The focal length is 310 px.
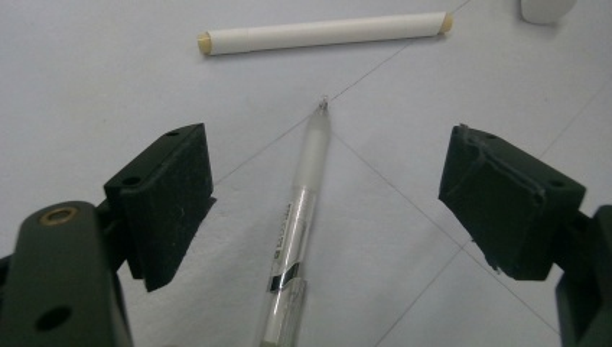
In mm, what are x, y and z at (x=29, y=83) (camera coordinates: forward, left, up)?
(173, 153, 50)

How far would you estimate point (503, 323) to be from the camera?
4.58 inches

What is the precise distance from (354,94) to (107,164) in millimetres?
128

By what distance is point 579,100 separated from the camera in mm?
165

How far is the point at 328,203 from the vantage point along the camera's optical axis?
139 mm

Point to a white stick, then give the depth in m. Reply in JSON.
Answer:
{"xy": [325, 33], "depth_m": 0.178}

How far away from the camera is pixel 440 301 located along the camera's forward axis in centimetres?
12.0

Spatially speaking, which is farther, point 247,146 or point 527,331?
point 247,146

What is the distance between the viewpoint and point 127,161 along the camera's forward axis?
0.148 metres

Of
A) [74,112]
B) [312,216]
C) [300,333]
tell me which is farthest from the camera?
[74,112]

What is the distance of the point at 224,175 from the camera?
0.478 ft

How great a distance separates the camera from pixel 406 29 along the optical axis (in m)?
0.180

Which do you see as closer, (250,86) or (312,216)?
(312,216)

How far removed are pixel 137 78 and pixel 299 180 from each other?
111 millimetres

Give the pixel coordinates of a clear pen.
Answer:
(300, 217)

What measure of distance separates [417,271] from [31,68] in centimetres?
23.1

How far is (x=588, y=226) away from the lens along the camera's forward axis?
63 millimetres

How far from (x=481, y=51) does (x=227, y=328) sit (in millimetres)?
196

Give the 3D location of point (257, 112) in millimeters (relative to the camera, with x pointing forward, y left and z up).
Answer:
(162, 25, 32)
